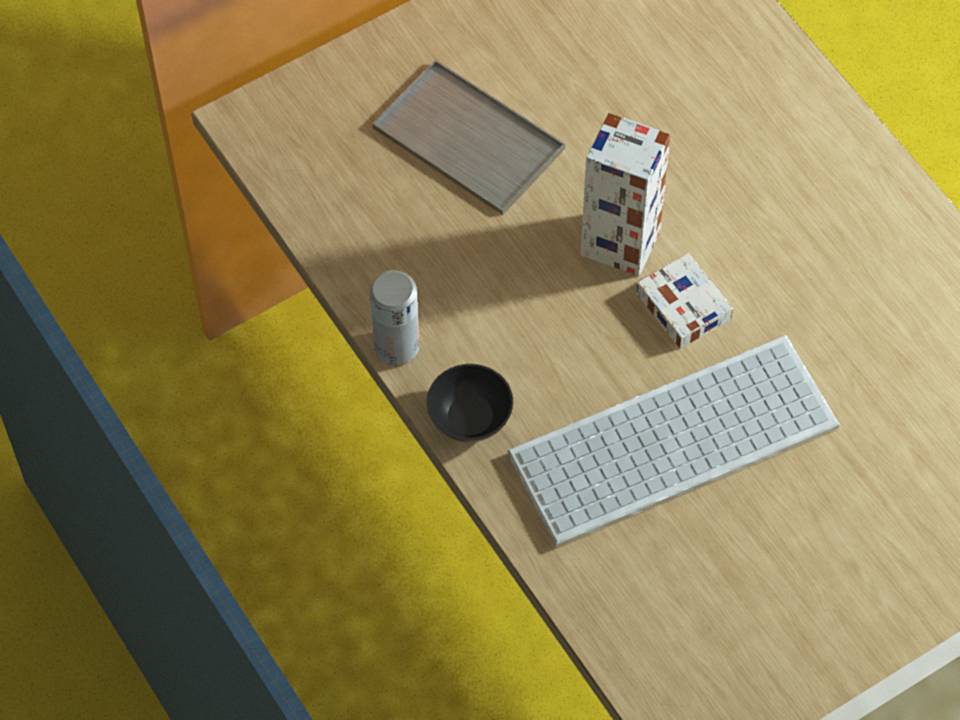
The distance from the box near <624, 193> to the bowl near <470, 402> is 1.0 feet.
Measured point to point, the keyboard near <671, 440> and the can near <394, 317> are 1.1 feet apart.
Taking depth into account, pixel <414, 202> and pixel <228, 334> are 2.5 feet apart.
In this image, the depth of the keyboard near <671, 440> is roughly 9.5 feet.
